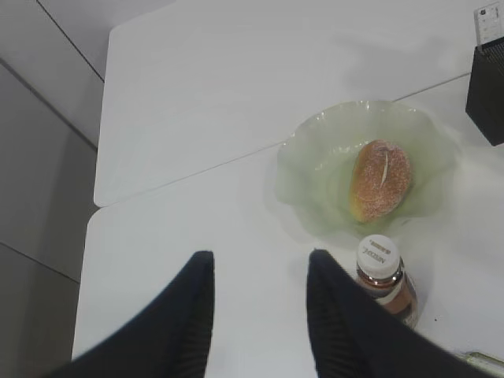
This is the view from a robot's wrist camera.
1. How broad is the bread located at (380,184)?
2.6 inches
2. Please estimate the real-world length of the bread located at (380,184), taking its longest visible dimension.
3.9 inches
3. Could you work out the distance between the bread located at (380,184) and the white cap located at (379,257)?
6.8 inches
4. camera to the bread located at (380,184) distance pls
17.9 inches
